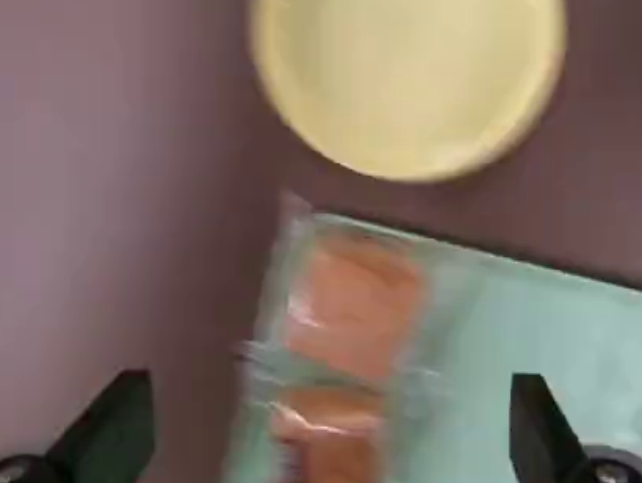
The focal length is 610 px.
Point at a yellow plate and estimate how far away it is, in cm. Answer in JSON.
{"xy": [404, 19], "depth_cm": 38.5}
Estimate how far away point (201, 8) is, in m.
0.40
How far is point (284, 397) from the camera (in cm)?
43.0
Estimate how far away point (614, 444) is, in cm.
42.4
